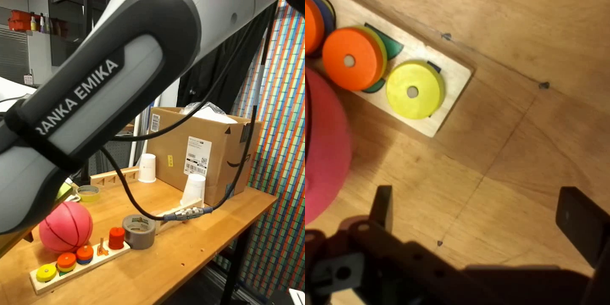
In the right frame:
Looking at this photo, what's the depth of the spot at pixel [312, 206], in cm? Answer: Looks like 16.5 cm.
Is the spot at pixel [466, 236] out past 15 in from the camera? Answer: no
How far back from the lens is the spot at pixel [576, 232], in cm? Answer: Roughly 14.9 cm from the viewpoint.
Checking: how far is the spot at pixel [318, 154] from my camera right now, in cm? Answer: About 15.8 cm.
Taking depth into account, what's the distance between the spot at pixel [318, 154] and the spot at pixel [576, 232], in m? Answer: Somewhere around 0.132 m.
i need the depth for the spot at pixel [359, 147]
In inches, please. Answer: Maybe 9.4 in.
